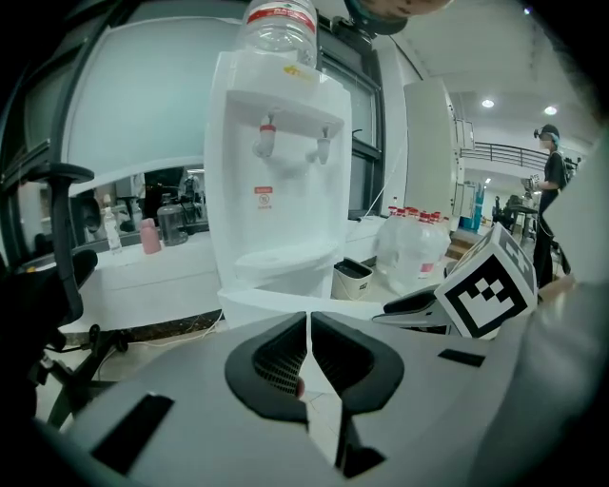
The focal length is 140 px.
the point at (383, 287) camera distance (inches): 33.2
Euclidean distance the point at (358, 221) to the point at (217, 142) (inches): 43.3
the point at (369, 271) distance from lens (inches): 28.3
